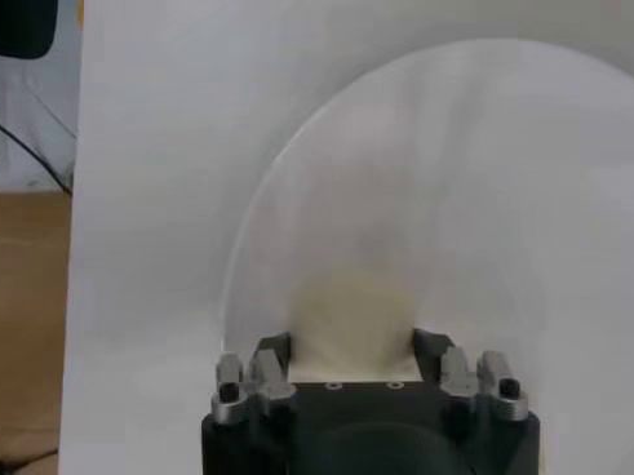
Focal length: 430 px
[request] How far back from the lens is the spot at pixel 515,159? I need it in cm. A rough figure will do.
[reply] 24
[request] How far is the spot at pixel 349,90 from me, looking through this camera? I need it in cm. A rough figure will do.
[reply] 22
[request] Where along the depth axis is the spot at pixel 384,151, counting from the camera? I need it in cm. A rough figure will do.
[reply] 23
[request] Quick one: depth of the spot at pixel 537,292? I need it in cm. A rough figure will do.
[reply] 25
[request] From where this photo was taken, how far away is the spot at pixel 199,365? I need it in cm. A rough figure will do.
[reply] 24
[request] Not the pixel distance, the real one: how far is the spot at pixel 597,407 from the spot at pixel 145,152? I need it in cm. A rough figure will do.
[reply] 31
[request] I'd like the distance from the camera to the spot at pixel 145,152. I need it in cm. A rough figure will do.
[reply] 24
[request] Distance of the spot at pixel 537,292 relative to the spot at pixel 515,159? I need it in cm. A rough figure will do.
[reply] 8
